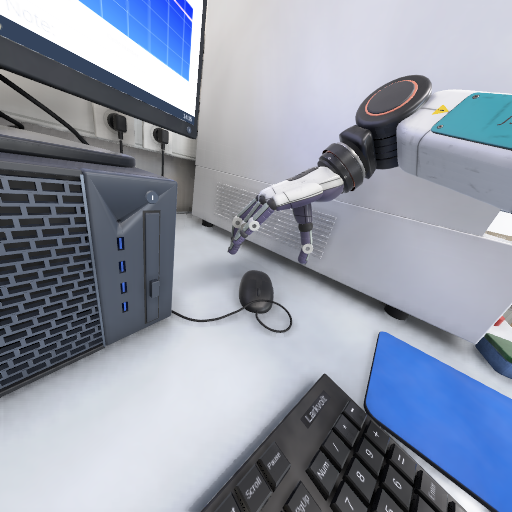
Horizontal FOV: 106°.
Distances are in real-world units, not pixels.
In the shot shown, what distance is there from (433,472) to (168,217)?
323mm

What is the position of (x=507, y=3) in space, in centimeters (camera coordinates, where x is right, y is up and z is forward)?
(29.8, 29.9, 22.6)

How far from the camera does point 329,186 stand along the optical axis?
0.757 feet

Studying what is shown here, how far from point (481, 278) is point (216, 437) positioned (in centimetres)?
40.4

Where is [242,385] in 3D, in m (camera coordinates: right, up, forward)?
(-0.014, -0.129, 0.191)

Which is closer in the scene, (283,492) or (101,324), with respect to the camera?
(283,492)

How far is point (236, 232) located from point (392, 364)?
27.5 centimetres

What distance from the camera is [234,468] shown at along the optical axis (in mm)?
137

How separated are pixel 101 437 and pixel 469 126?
0.370 meters

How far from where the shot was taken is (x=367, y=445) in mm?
147

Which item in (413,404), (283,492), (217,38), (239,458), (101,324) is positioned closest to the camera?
(283,492)

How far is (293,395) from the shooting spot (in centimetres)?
19.3

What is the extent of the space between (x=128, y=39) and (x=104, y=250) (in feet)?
0.843

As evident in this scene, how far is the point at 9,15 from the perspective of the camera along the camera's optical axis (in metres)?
0.151

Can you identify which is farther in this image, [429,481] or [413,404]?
[413,404]

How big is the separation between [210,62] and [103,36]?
15.39 inches

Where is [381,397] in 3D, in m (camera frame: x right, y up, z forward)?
(0.135, -0.152, 0.205)

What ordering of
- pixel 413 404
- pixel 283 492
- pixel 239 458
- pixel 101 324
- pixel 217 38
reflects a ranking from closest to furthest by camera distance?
pixel 283 492, pixel 239 458, pixel 101 324, pixel 413 404, pixel 217 38

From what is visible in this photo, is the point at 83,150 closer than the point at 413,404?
Yes

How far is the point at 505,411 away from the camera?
0.222 meters

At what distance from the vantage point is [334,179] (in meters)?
0.229

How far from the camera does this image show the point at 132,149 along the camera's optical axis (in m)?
0.563

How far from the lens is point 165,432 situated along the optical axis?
0.147 m
